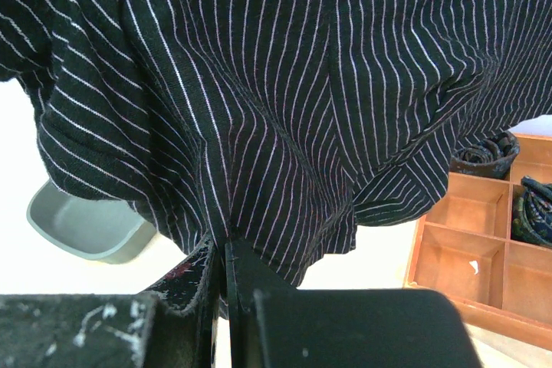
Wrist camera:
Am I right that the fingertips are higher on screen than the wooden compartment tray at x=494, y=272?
yes
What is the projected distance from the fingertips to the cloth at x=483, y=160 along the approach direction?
22.4 cm
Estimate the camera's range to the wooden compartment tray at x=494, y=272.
37.2 cm
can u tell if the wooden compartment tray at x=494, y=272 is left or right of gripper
right
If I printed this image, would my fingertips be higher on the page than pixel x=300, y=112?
no
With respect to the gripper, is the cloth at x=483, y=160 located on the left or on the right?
right
